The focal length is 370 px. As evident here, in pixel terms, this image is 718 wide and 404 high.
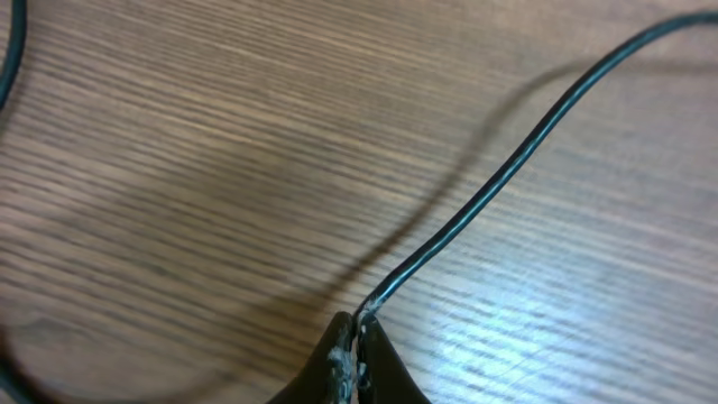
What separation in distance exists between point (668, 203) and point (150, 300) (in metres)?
0.20

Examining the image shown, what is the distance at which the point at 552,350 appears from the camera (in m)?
0.13

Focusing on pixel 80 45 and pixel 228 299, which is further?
pixel 80 45

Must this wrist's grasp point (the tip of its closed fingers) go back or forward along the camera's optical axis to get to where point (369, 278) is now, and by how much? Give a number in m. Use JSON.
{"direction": "forward", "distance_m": 0.037}

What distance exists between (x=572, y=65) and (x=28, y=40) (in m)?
0.23

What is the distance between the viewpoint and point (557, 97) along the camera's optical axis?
0.15m

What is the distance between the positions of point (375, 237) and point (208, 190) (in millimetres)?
66

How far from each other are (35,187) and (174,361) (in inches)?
3.37

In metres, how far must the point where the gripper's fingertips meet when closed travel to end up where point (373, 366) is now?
0.03

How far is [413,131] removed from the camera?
0.15 meters

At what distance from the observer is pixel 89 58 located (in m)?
0.15

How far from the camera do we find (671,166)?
0.485 feet

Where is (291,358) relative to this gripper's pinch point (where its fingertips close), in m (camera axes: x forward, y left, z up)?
(0.030, 0.023, -0.020)

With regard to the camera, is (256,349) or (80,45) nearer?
(256,349)

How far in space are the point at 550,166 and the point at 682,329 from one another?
0.246ft

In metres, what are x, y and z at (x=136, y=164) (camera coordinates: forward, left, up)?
(0.141, 0.087, 0.015)

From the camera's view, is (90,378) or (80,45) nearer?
(90,378)

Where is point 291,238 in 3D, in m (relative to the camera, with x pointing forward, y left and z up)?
(0.135, 0.026, -0.013)

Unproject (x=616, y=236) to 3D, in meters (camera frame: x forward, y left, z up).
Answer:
(0.140, -0.099, -0.013)

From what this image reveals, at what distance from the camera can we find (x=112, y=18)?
156mm

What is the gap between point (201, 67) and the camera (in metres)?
0.15

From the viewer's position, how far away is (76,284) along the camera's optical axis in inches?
5.07

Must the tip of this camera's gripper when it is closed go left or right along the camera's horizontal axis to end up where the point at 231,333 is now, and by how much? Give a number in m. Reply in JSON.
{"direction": "left", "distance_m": 0.044}

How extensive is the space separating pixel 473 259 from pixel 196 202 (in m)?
0.11

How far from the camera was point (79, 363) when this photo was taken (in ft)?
0.40
